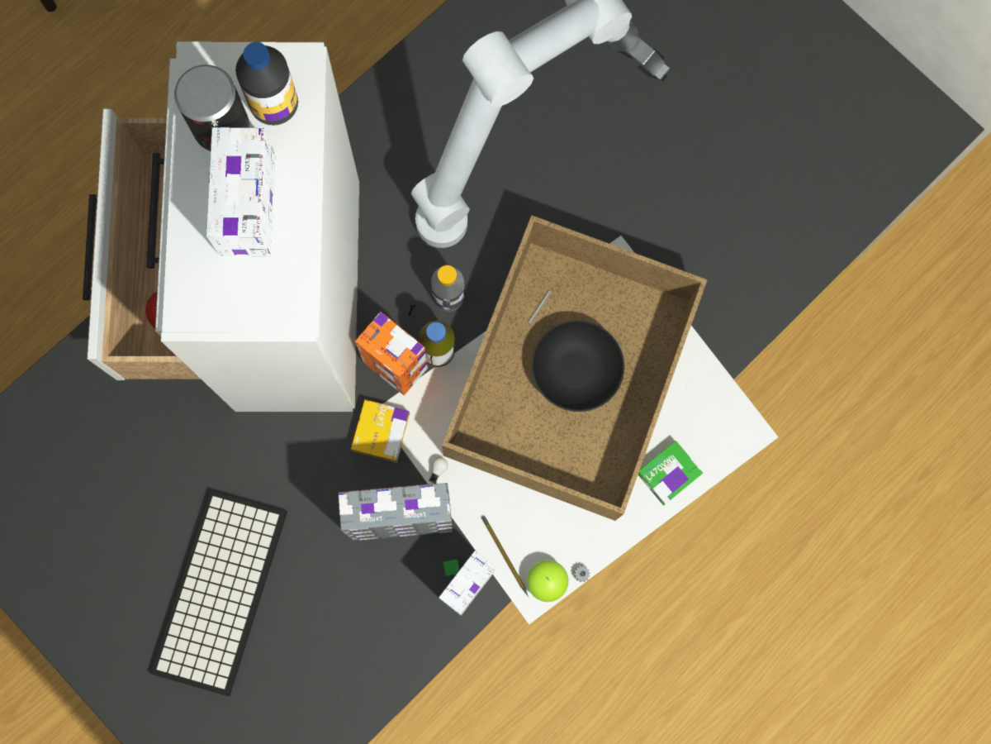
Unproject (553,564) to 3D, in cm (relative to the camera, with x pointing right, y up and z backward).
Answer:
(9.2, -30.3, -199.0)

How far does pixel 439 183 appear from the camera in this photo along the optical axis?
1.949 m

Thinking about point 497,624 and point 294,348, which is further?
point 497,624

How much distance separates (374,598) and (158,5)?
68.01 inches

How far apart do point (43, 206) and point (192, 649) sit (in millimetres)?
1384

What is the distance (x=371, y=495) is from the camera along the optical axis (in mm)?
1846

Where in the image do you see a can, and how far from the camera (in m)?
(209,102), 1.529 m

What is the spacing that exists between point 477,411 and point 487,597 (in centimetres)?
30.3

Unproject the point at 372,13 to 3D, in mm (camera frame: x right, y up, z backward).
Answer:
(-299, 866, -3053)

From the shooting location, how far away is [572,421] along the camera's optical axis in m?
2.085

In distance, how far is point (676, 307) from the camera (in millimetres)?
2128

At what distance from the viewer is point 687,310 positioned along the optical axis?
6.846 ft

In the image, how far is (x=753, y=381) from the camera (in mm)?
2888

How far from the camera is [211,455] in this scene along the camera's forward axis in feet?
6.775

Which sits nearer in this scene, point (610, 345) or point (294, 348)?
point (294, 348)

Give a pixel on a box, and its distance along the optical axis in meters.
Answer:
(670, 473), 2.045 meters

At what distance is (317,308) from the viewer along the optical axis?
1.593 meters

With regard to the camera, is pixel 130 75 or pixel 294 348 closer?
pixel 294 348

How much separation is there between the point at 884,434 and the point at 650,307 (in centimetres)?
100.2
